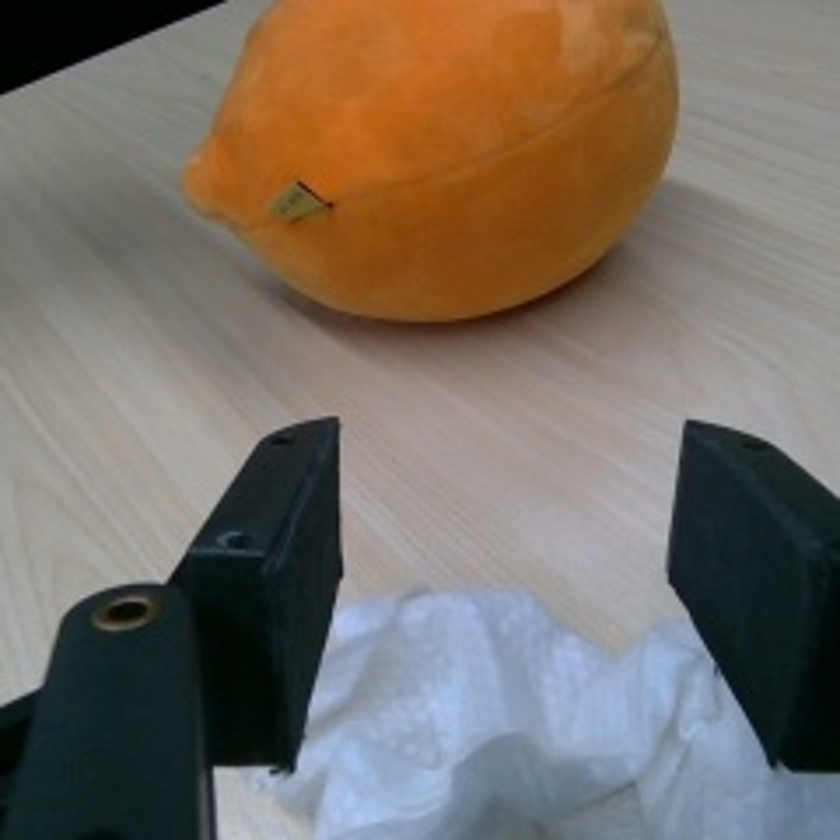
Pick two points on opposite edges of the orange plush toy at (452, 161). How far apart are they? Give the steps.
Physical size ≈ 13.9 cm
Endpoints: (190, 161), (663, 161)
Size in pixels = 663 - 190 = 473 px
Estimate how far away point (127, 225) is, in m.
0.340
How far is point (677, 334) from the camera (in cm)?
23.5
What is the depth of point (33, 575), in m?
0.210
